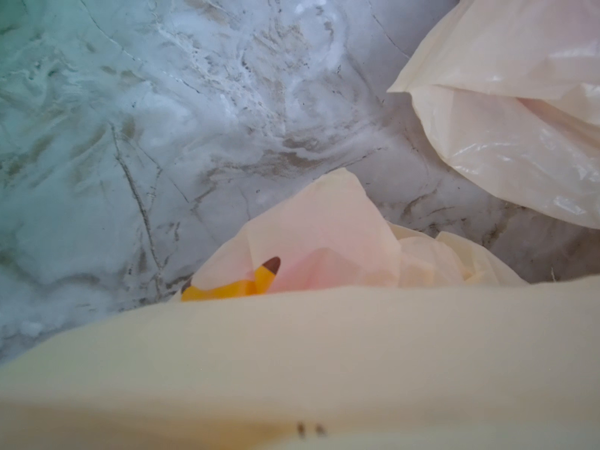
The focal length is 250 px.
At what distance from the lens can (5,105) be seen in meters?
0.14

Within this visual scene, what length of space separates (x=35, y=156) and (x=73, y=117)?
0.099 feet

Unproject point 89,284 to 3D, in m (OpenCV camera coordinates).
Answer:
(-0.119, 0.031, 0.135)

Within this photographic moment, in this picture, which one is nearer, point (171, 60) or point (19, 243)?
point (19, 243)

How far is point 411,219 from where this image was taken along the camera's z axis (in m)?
0.17

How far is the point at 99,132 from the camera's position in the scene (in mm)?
150

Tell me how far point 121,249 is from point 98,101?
8.8cm

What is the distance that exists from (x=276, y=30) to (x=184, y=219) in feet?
0.45

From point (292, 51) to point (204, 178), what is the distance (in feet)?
0.34

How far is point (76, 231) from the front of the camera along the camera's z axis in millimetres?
138

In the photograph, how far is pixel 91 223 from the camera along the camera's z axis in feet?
0.46

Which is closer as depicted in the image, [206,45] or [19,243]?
[19,243]

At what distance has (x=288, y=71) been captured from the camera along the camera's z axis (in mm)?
175

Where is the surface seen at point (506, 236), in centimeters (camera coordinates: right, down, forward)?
(14.0, 0.8, 17.9)

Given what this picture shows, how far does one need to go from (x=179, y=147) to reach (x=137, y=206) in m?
0.04

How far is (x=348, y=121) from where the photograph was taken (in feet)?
0.58

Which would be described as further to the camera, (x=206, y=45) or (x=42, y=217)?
(x=206, y=45)

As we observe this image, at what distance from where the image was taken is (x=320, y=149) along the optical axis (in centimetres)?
16.9

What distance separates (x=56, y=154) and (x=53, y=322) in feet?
0.30

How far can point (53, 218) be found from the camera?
137 mm

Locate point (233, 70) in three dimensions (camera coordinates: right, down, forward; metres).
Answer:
(-0.045, -0.096, 0.170)
